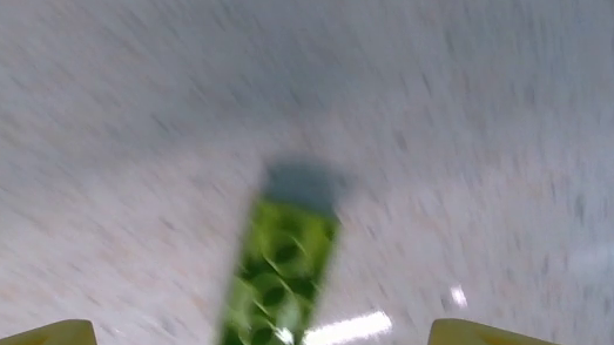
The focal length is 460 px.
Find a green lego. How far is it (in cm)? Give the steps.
Pixel: (288, 247)
Edge pixels: (233, 280), (313, 303)
Span in the image = sqrt((313 - 233)^2 + (303 - 280)^2) = 83 px
True span: about 2.9 cm
Distance = focal length * true span / span in the image = 460 * 2.9 / 83 = 16.1 cm
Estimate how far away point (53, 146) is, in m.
0.18
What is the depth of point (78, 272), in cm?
19.0
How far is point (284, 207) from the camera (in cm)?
16.4
